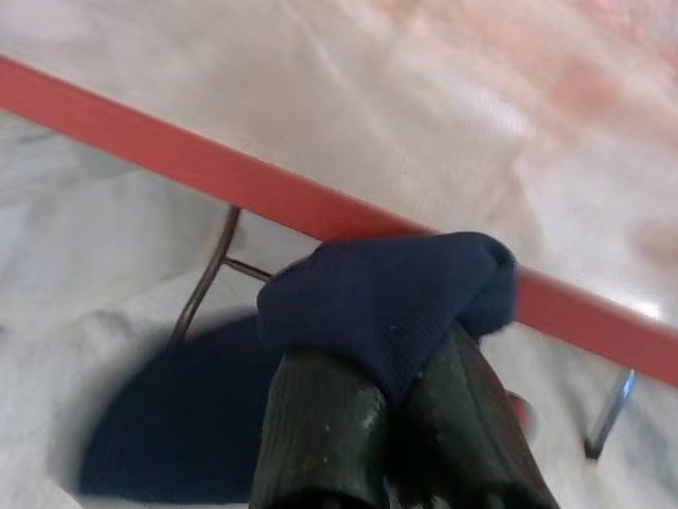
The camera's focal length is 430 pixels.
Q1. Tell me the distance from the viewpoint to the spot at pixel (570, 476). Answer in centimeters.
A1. Roughly 79.4cm from the viewpoint.

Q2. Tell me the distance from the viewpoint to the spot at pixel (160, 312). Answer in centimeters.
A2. Roughly 79.8cm from the viewpoint.

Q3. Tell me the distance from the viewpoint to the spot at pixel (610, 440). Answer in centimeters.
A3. Roughly 85.1cm from the viewpoint.

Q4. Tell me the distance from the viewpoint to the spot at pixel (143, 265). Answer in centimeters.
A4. Roughly 83.8cm from the viewpoint.

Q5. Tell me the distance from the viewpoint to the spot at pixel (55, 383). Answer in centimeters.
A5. Roughly 69.3cm from the viewpoint.

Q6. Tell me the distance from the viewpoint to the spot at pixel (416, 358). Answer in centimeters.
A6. Roughly 6.1cm from the viewpoint.

